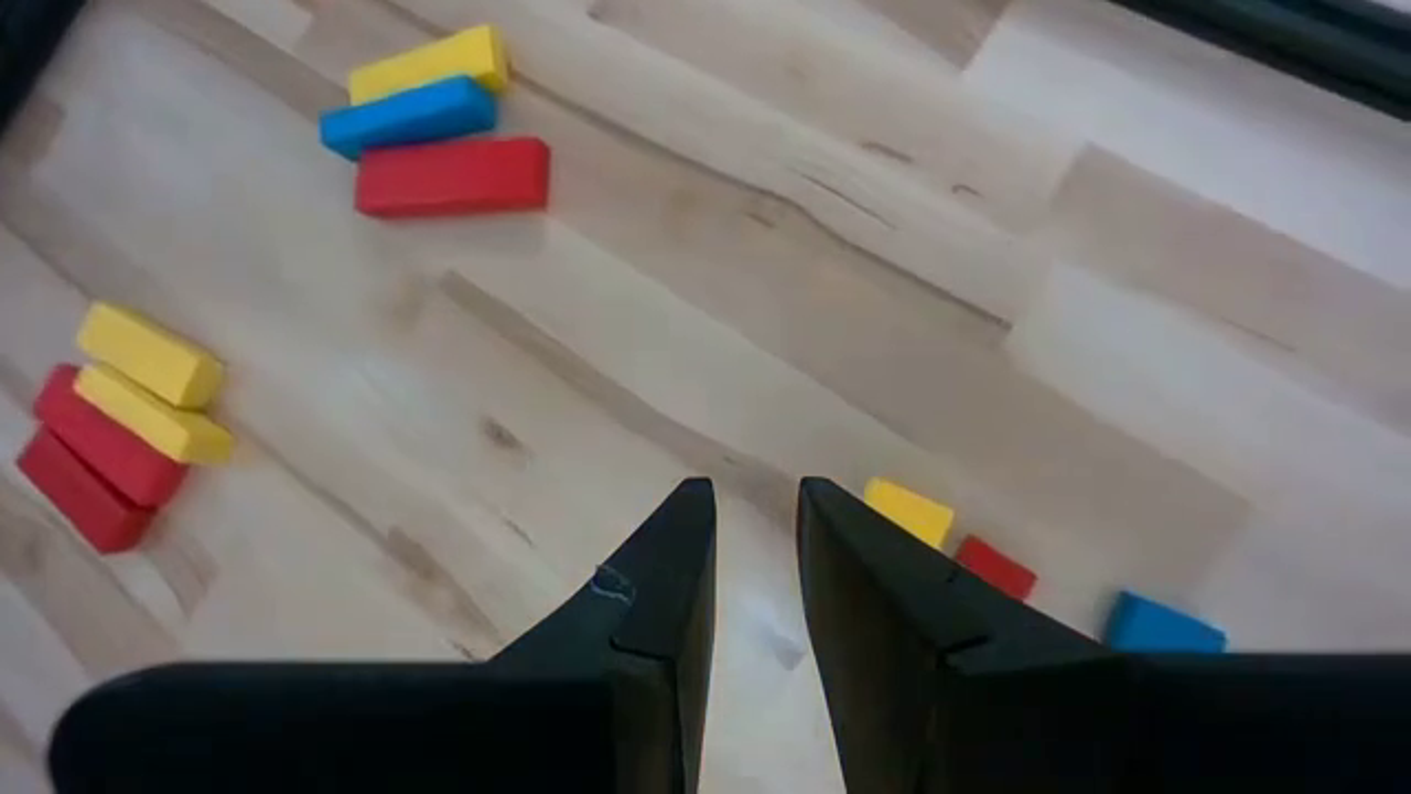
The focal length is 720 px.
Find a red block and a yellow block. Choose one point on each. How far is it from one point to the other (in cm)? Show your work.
Red block: at (477, 175), depth: about 31.3 cm
Yellow block: at (128, 342), depth: about 34.5 cm
Difference across the image: about 19.4 cm
Depth difference = 34.5 - 31.3 = 3.2 cm
Straight-line distance = sqrt(difference across the image^2 + depth difference^2) = sqrt(19.4^2 + 3.2^2) = 19.7 cm
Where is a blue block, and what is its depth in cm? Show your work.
Location: (437, 111)
Edges: (323, 136), (493, 98)
Apparent size = sqrt((493 - 323)^2 + (136 - 98)^2) = 174 px
Physical size: about 8.1 cm
Depth = focal length * physical size / apparent size = 720 * 8.1 / 174 = 33.5 cm
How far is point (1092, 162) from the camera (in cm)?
26.8
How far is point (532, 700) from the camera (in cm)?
3.4
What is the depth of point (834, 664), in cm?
8.9
